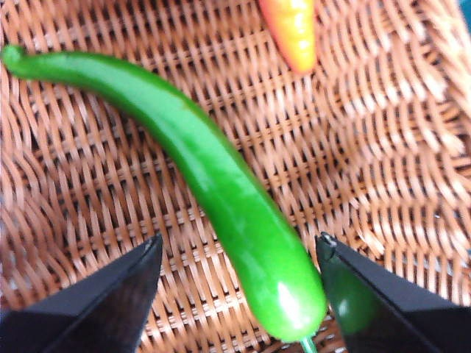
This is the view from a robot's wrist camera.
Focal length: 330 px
### Robot, is the basket located at (383, 146) under 0.04 metres from your finger tips?
No

### The gripper needs to line up with the pepper located at (214, 184); what side-to-side move does that take?
Close to 0.010 metres left.

### How big a vertical shift, in the end effector's frame, aims the gripper at the pepper located at (214, 184)?
That's 0.025 metres up, gripper frame.

